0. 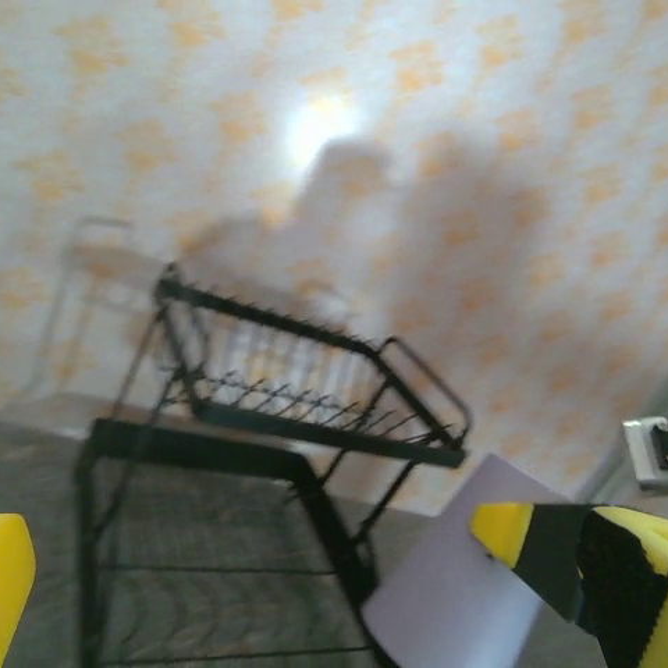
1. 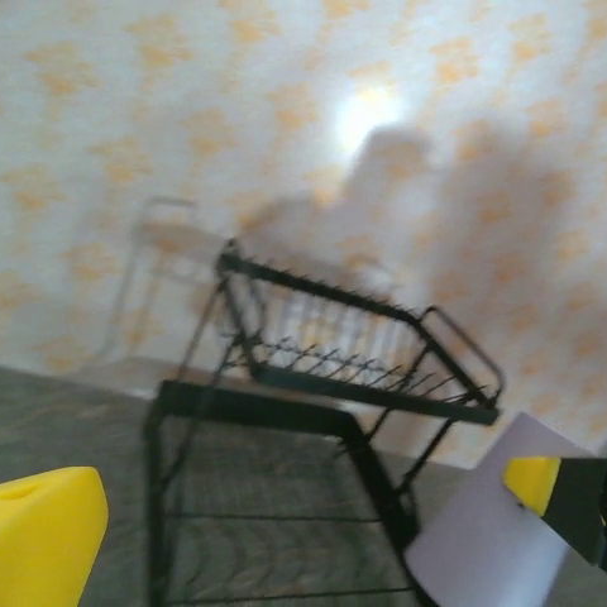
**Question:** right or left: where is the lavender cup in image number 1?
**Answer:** Right

